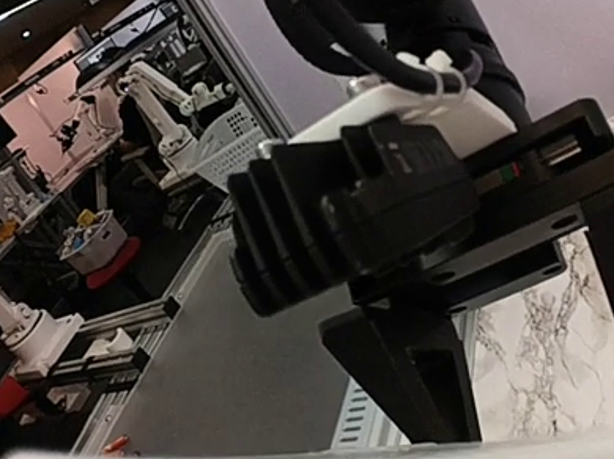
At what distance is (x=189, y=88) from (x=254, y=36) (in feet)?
1.994

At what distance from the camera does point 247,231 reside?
0.292ft

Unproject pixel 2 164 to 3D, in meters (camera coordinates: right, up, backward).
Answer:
(-1.947, 0.392, -3.079)

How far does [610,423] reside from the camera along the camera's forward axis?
12.61 inches

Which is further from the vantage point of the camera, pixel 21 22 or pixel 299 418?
pixel 21 22

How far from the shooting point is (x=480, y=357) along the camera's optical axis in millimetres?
442

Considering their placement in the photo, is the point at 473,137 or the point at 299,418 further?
the point at 299,418

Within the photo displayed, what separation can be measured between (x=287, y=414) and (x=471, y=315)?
206 mm

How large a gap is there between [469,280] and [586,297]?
0.301 meters

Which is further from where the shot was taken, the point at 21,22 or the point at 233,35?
the point at 21,22

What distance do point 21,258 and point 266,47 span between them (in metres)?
2.786

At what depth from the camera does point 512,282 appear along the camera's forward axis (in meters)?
0.179

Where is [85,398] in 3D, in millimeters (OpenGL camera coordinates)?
(-359, -271, -799)

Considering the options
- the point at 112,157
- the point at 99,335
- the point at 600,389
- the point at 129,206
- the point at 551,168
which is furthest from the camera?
the point at 112,157

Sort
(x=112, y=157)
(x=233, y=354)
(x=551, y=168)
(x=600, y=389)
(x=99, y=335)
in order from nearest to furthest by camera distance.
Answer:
(x=551, y=168)
(x=600, y=389)
(x=233, y=354)
(x=99, y=335)
(x=112, y=157)

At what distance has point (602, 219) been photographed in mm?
122

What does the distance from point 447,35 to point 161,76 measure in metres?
1.269

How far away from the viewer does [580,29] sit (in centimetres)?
59.6

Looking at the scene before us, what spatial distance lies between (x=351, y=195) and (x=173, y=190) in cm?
145.2

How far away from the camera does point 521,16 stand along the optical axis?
0.616 metres

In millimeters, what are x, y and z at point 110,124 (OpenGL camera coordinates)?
(-1353, 700, -3521)

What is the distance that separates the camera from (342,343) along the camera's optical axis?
0.533 ft

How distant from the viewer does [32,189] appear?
304.0cm
